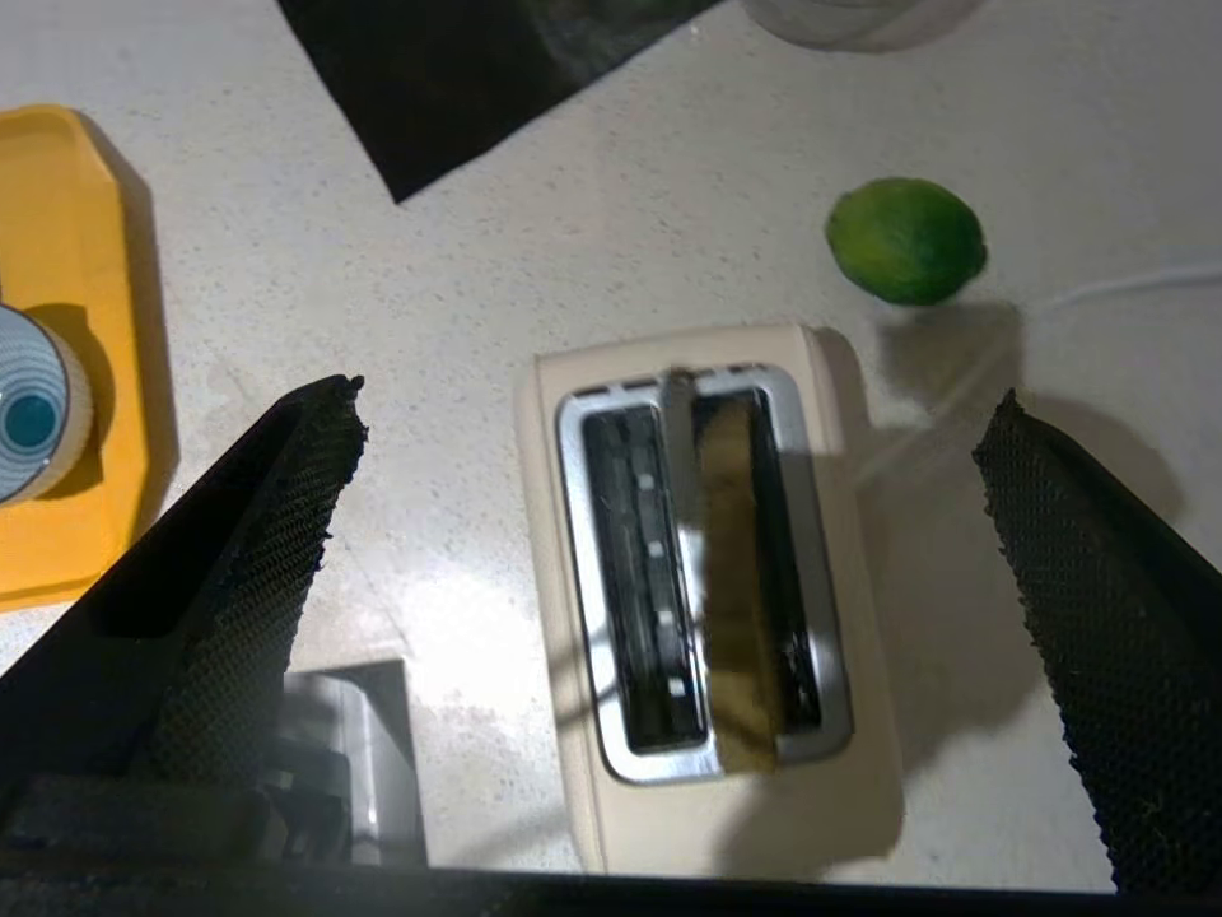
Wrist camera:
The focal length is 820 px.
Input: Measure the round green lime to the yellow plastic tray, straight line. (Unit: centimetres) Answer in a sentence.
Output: They're about 45.4 cm apart.
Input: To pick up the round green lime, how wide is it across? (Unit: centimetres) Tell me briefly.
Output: 7.7 cm wide.
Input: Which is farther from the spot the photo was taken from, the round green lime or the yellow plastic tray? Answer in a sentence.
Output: I'd go with the yellow plastic tray.
